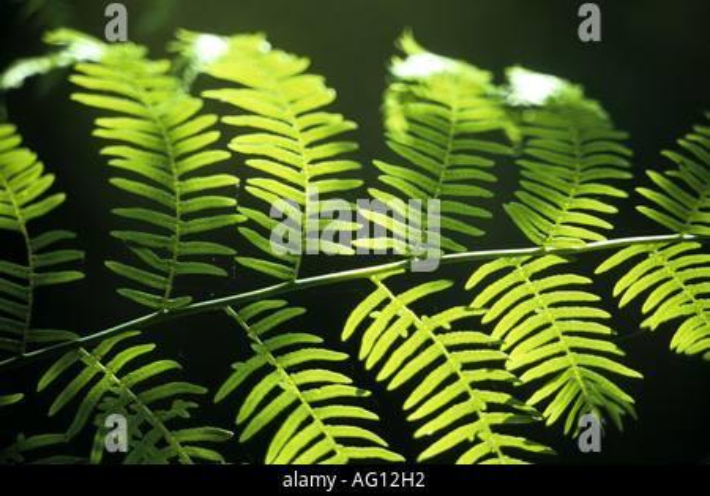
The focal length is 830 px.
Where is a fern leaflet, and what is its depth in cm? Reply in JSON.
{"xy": [160, 171], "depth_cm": 23.6}
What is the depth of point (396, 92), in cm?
25.7
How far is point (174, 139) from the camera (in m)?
0.23
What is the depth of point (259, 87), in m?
0.23
